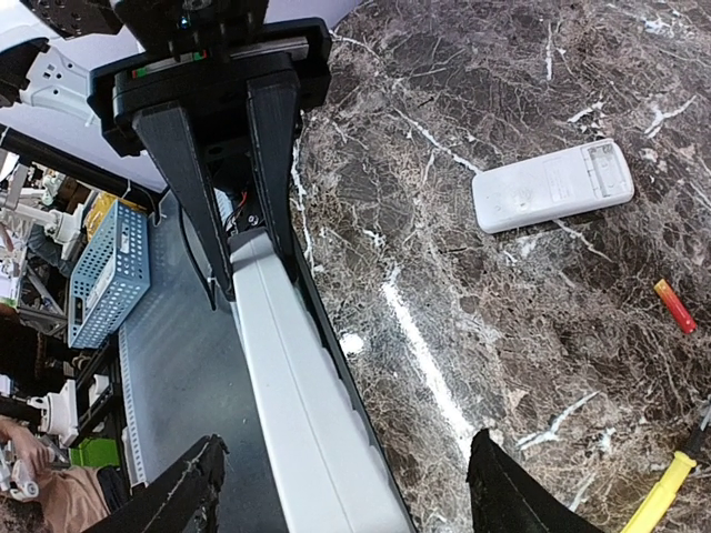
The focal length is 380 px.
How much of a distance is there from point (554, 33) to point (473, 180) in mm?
202

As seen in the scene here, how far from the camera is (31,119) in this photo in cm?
47.5

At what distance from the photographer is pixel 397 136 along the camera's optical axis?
15.48 inches

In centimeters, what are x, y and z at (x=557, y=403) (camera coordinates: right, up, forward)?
(15.5, -9.9, 23.6)

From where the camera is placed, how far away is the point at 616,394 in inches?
8.31

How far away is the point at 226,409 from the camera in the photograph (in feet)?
1.42

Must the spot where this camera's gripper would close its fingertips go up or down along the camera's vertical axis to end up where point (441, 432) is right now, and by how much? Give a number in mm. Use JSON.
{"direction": "down", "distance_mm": 81}

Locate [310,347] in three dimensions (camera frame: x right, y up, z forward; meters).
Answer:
(-0.009, -0.020, 0.093)

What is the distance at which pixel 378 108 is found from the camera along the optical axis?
42.2cm

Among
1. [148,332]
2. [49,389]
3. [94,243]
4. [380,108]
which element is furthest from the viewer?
[49,389]

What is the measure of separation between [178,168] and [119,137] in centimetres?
4.1

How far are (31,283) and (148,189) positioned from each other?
10.139 feet

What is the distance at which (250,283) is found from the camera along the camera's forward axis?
0.415ft

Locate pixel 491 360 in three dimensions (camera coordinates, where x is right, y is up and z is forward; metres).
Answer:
(0.114, -0.072, 0.275)

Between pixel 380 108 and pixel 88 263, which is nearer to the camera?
pixel 380 108

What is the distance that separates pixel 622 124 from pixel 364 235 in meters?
0.27

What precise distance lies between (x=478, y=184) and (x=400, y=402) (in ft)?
0.64

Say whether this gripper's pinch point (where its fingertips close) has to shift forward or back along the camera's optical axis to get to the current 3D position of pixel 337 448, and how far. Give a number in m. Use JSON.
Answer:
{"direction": "back", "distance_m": 0.028}

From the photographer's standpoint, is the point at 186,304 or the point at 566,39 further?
the point at 186,304

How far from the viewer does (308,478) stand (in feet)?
0.20

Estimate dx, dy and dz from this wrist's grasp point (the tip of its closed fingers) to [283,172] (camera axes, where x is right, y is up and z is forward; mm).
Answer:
(-23, 86, 41)

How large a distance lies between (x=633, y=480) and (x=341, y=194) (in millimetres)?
387

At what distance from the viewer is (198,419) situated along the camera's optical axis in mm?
461

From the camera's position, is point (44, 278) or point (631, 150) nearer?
point (631, 150)

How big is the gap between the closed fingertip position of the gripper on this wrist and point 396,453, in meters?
0.24

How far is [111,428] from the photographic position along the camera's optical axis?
64.9 centimetres

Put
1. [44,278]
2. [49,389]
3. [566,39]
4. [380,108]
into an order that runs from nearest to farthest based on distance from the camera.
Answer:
[566,39] < [380,108] < [49,389] < [44,278]
